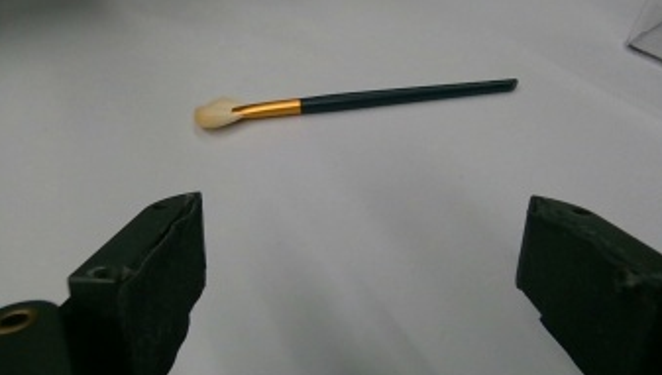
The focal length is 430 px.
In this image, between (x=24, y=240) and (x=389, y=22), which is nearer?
(x=24, y=240)

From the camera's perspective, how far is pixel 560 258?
0.085m

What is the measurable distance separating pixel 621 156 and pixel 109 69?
0.914ft

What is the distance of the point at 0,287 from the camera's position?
16.7cm

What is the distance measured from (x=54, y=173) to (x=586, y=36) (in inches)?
11.28

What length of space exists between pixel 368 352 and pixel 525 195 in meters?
0.088

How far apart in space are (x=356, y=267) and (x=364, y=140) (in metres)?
0.066

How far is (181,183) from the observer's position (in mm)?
193

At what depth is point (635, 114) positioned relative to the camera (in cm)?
19.3

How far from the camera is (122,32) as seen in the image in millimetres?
289

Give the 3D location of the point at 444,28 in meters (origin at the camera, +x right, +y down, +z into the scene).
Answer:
(0.066, -0.093, 0.250)

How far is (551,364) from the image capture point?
13.1 centimetres

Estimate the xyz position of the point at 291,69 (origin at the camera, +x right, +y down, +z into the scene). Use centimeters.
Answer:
(-2.2, -6.7, 24.0)

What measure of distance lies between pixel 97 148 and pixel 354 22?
0.166 metres

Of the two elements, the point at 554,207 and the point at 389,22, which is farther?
the point at 389,22

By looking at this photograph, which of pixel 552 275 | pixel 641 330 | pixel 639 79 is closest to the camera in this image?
pixel 641 330

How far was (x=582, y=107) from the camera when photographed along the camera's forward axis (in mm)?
199

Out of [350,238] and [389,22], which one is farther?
[389,22]

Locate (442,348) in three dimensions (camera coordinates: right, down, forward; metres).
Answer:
(0.036, 0.051, 0.137)

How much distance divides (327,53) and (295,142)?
72 millimetres

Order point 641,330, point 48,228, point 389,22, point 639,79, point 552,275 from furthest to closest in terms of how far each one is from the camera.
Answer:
point 389,22 → point 639,79 → point 48,228 → point 552,275 → point 641,330

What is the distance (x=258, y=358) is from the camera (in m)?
0.140

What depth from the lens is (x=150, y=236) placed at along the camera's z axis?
0.244ft
